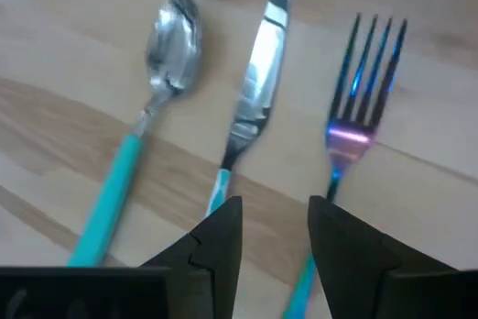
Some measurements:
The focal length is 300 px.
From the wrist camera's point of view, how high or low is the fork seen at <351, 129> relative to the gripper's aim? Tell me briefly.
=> Go 1.7 centimetres up.
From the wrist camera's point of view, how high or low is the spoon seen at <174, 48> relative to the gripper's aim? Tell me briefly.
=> Go 5.4 centimetres up.
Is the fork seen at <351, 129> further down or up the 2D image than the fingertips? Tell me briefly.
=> The fork seen at <351, 129> is further up in the 2D image.
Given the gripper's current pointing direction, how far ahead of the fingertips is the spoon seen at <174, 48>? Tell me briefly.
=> About 7.6 centimetres along the axis.
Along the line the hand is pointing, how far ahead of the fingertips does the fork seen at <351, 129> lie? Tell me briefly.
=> 4.5 centimetres forward.
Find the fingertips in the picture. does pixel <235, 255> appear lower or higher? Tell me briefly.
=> Pixel <235, 255> is lower in the picture.
